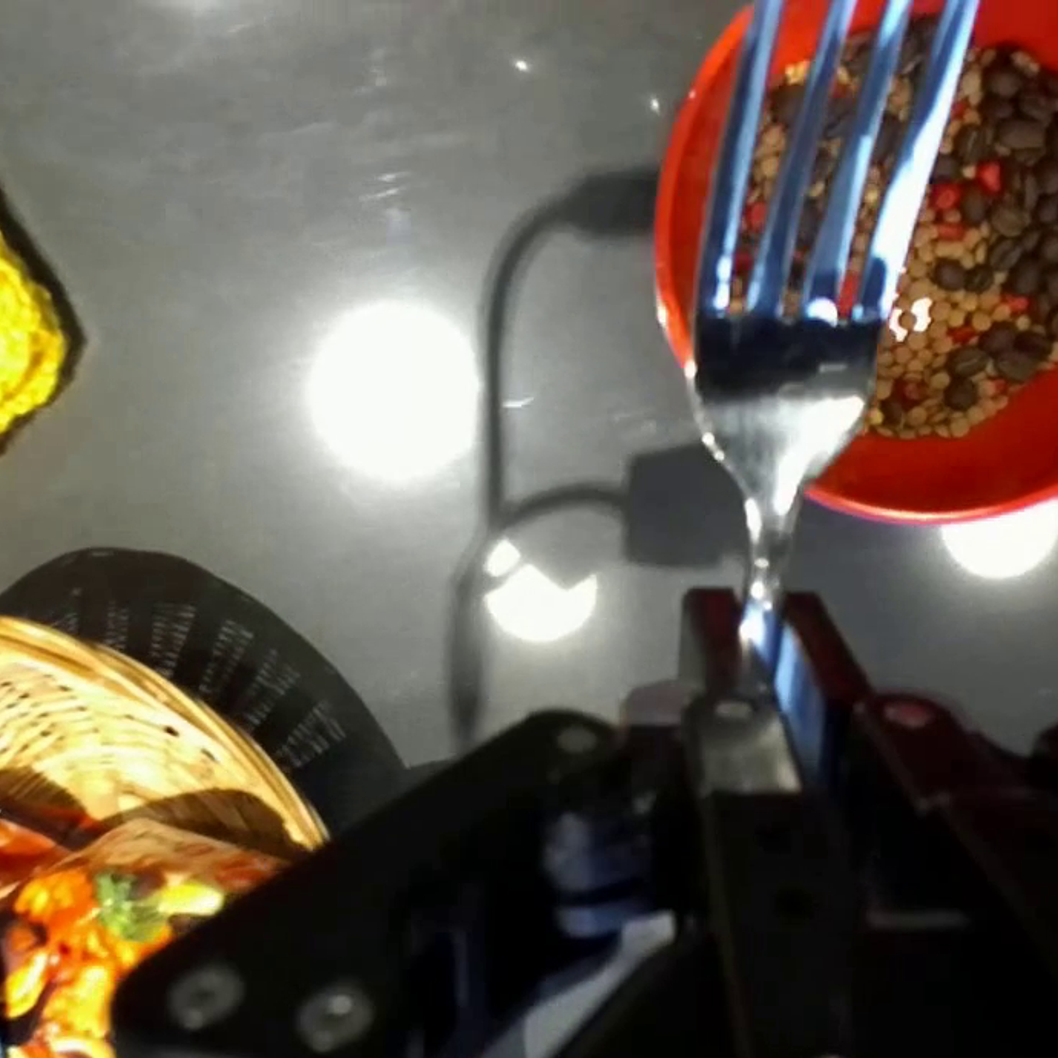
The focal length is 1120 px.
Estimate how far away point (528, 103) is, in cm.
30.8
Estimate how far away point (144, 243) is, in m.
0.317
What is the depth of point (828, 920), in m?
0.087
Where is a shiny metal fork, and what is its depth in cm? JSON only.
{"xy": [779, 373], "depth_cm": 15.4}
